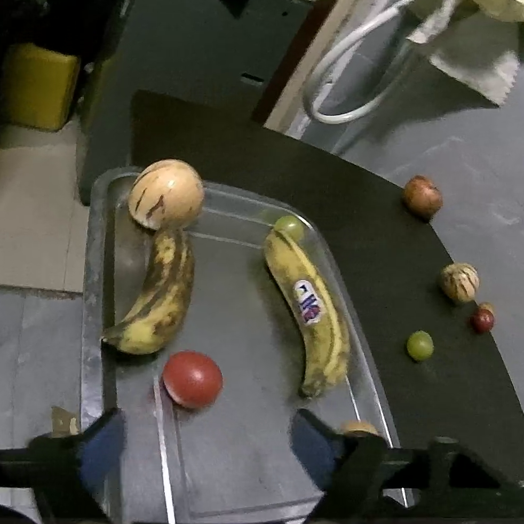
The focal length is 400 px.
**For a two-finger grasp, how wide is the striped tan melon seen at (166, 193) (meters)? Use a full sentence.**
From the image, the width of the striped tan melon seen at (166, 193) is estimated at 0.053 m.

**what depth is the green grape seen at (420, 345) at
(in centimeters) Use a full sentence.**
Relative to the camera, the green grape seen at (420, 345) sits at a depth of 31.7 cm.

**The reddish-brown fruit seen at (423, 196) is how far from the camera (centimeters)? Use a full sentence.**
The camera is separated from the reddish-brown fruit seen at (423, 196) by 51.1 cm.

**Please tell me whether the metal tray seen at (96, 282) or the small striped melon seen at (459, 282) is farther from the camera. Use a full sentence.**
Given the metal tray seen at (96, 282) and the small striped melon seen at (459, 282), the farther one from the lens is the small striped melon.

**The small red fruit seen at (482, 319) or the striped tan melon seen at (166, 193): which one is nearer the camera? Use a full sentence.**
Of the small red fruit seen at (482, 319) and the striped tan melon seen at (166, 193), the shallower in depth is the striped tan melon.

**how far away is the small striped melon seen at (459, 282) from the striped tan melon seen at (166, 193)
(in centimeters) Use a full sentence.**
The real-world distance between the striped tan melon seen at (166, 193) and the small striped melon seen at (459, 282) is approximately 36.2 cm.

